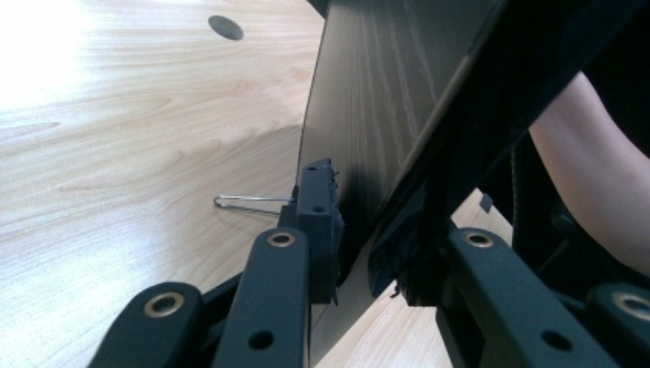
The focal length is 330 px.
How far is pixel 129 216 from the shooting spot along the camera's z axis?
0.252 meters

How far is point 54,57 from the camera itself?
11.58 inches

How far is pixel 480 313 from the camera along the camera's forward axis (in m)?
0.060

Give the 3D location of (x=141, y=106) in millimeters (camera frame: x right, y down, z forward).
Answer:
(-173, -73, 313)

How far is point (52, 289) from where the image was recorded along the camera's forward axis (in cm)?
20.5

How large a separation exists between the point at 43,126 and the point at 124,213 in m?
0.094

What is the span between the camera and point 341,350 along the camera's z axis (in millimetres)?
281

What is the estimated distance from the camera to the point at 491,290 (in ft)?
0.199

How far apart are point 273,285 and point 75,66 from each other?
34.6 cm

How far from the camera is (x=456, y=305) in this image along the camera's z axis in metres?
0.078

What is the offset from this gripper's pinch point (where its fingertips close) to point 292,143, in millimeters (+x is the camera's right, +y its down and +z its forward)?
(-49, -50, 281)

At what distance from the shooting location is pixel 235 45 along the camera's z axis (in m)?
0.442

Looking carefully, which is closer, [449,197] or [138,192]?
[449,197]

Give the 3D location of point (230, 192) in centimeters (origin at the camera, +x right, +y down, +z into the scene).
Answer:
(-8.8, 0.8, 31.2)

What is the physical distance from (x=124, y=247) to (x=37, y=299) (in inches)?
2.15

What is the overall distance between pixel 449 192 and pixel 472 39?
0.027 metres

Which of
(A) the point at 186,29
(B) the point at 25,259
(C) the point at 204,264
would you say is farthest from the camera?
(A) the point at 186,29

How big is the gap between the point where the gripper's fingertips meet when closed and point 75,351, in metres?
0.202

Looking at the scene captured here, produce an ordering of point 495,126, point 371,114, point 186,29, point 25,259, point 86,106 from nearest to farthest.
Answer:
point 495,126
point 371,114
point 25,259
point 86,106
point 186,29

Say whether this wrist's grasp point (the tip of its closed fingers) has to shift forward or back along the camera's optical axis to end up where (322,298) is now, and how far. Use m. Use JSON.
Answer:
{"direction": "back", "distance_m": 0.022}

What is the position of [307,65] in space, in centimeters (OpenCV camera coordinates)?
(-2.7, -18.2, 51.0)

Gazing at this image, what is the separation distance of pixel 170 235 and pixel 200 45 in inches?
10.14

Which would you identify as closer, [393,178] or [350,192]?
[393,178]

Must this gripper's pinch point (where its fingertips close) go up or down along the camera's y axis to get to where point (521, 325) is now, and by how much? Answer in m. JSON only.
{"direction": "down", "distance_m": 0.021}

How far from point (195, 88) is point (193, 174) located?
0.115 m

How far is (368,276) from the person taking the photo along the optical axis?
85mm

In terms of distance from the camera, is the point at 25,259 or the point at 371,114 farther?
the point at 25,259
